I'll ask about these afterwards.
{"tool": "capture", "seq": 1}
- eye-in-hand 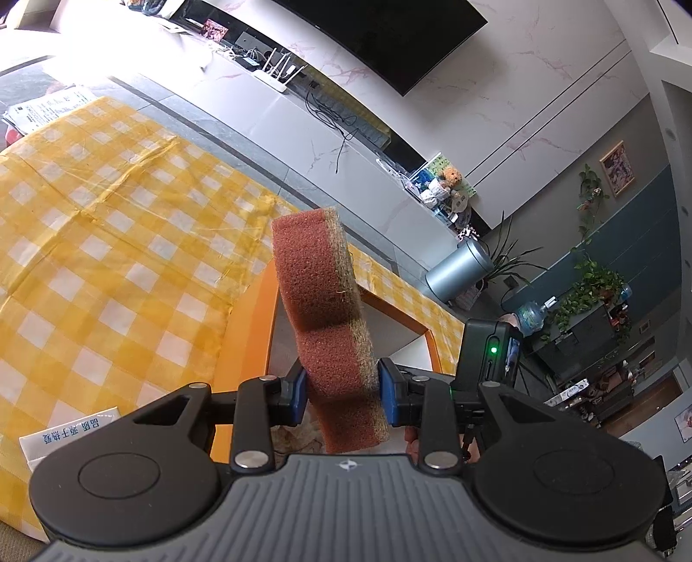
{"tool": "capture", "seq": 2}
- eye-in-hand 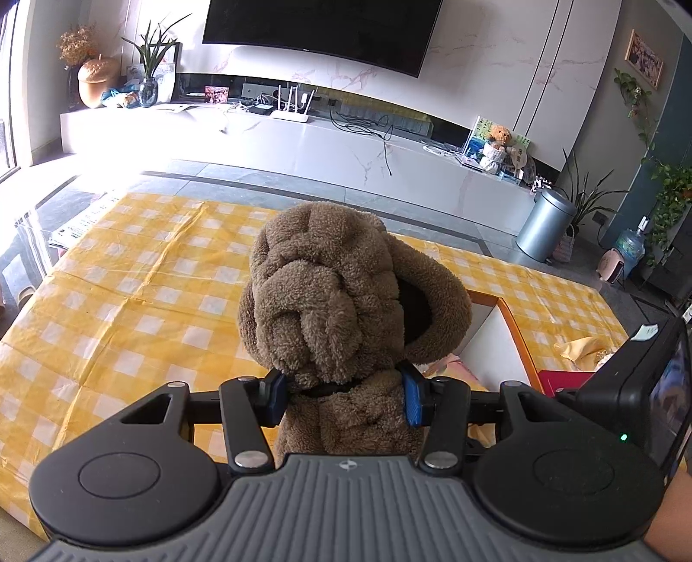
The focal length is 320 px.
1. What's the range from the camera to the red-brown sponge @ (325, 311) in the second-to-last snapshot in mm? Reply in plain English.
In camera coordinates, the red-brown sponge @ (325, 311) in the second-to-last snapshot has a depth of 121 mm.
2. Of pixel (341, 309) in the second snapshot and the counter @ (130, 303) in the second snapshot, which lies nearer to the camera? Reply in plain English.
In the comparison between pixel (341, 309) in the second snapshot and the counter @ (130, 303) in the second snapshot, the closer to the camera is pixel (341, 309) in the second snapshot.
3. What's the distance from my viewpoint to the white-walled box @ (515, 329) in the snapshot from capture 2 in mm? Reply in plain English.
From where the picture was taken, the white-walled box @ (515, 329) in the snapshot from capture 2 is about 290 mm away.
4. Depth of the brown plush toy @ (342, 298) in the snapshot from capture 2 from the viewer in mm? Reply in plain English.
The distance between the camera and the brown plush toy @ (342, 298) in the snapshot from capture 2 comes out to 111 mm.
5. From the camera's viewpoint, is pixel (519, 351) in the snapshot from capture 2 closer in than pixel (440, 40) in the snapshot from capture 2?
Yep
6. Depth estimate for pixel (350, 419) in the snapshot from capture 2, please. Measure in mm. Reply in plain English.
The camera sees pixel (350, 419) in the snapshot from capture 2 at a depth of 113 mm.
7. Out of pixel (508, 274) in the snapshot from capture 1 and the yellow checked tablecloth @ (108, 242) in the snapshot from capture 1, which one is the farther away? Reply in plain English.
Of pixel (508, 274) in the snapshot from capture 1 and the yellow checked tablecloth @ (108, 242) in the snapshot from capture 1, the more remote from the camera is pixel (508, 274) in the snapshot from capture 1.
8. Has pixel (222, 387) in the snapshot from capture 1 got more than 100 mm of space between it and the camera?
Yep
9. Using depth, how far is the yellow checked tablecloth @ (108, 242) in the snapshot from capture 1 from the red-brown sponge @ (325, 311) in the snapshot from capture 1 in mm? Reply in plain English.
The direct distance between the yellow checked tablecloth @ (108, 242) in the snapshot from capture 1 and the red-brown sponge @ (325, 311) in the snapshot from capture 1 works out to 289 mm.
